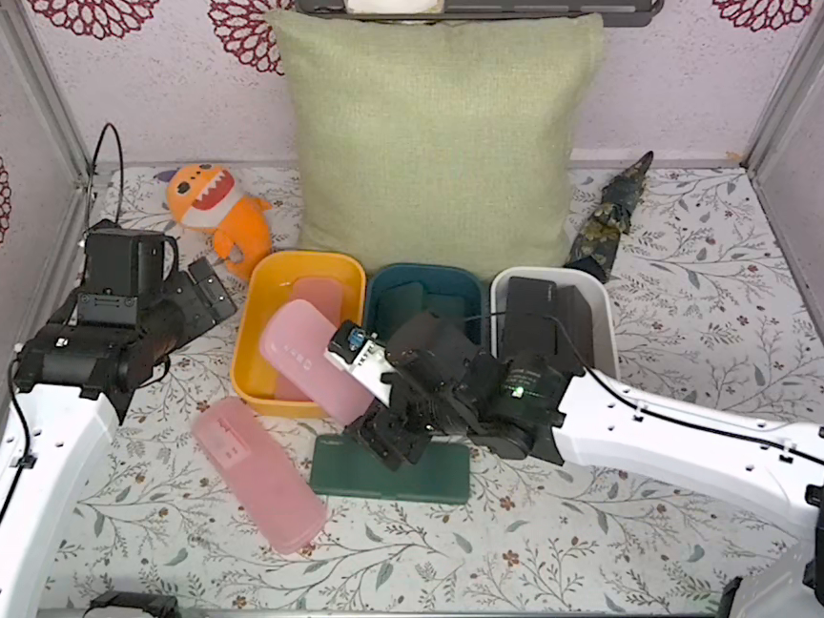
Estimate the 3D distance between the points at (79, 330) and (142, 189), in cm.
71.4
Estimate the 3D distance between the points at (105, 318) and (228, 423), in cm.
38.6
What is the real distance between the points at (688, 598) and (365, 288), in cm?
53.8
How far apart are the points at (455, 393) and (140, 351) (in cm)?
25.7
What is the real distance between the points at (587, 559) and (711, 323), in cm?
40.3
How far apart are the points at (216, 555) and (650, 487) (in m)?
0.536
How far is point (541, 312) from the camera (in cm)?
100.2
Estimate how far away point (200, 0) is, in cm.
104.1
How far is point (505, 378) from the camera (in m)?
0.597
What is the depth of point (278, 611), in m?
0.802
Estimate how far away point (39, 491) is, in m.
0.454
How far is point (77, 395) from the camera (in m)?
0.500
